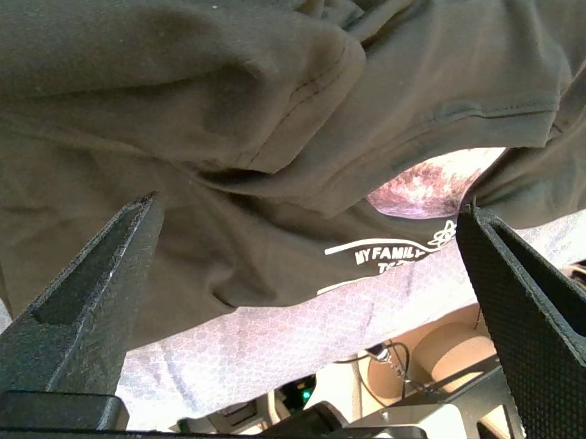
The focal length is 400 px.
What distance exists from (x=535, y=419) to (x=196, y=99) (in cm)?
11.1

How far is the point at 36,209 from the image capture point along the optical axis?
0.467 ft

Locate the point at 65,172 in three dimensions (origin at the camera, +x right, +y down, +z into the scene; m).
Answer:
(-0.084, -0.017, 0.144)

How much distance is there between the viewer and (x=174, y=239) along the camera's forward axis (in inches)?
6.89

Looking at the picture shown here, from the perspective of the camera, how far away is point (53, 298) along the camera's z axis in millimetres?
77

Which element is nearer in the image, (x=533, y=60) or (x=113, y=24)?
(x=113, y=24)

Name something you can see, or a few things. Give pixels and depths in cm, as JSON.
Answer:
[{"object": "cloth", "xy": [193, 122], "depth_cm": 11.3}]

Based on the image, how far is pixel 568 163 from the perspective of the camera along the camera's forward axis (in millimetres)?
285

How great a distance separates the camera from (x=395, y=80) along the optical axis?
0.167 meters

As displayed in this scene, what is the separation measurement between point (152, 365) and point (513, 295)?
18.5 centimetres

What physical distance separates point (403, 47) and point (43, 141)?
0.145m

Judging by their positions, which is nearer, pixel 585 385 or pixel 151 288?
pixel 585 385

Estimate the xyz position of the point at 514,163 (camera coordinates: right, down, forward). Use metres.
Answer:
(0.141, -0.036, 0.257)

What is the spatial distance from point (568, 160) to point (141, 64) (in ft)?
0.987

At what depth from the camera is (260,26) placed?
0.095 metres

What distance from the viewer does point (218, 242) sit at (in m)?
0.184

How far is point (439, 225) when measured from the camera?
216 millimetres

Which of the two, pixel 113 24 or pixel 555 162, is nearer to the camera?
pixel 113 24
